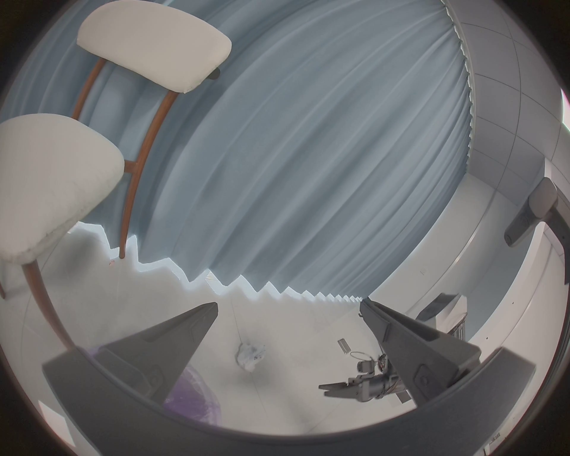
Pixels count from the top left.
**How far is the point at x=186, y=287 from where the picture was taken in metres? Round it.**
Around 0.57 m.

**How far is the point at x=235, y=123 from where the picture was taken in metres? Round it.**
Around 0.39 m.

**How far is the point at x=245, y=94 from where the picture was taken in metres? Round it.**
Around 0.33 m.

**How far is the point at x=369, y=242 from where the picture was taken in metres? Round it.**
Around 1.05 m.

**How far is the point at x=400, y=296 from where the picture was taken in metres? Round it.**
Around 1.79 m.

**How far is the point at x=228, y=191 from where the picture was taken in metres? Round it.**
Around 0.47 m.

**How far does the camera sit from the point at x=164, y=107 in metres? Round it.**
Around 0.25 m.

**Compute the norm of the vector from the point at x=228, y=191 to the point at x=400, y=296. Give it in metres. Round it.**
Around 2.51 m.

